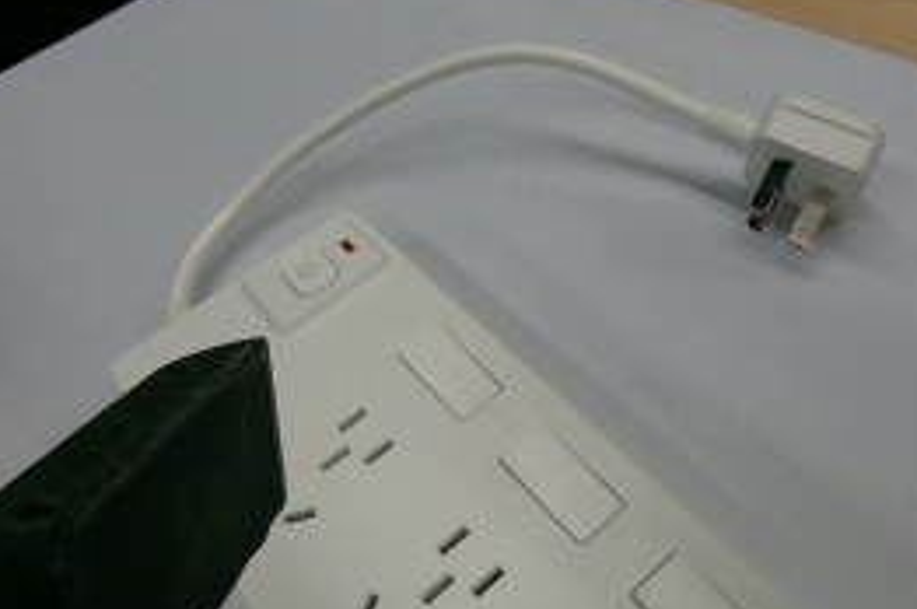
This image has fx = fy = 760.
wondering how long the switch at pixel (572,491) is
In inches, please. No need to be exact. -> 1in
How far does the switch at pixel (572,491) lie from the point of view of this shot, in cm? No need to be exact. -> 17cm
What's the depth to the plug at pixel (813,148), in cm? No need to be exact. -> 22cm
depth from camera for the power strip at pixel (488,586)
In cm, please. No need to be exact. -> 16cm
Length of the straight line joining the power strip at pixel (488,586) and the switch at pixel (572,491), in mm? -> 27mm
